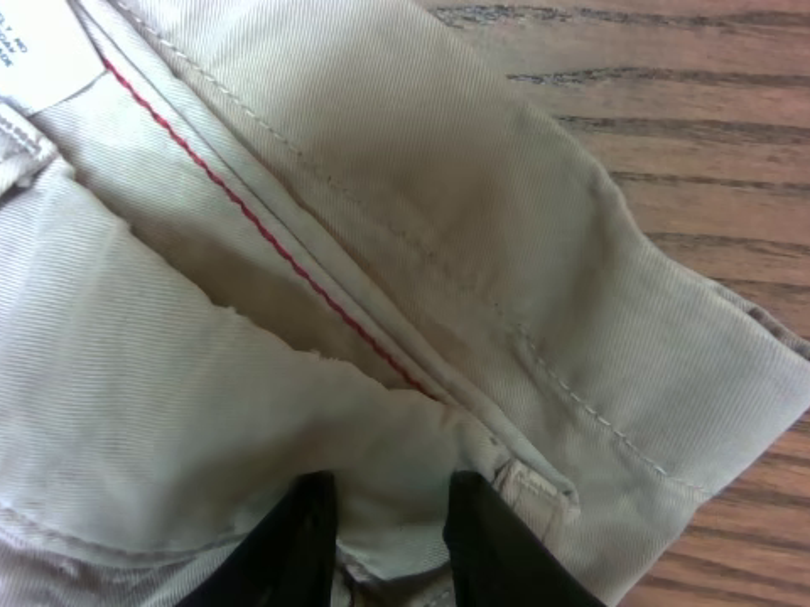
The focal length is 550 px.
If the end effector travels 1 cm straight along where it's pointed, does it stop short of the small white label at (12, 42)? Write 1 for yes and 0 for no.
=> 1
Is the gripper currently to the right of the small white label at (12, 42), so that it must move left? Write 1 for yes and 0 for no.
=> 1
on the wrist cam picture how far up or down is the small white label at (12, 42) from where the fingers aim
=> Up 7.3 cm.
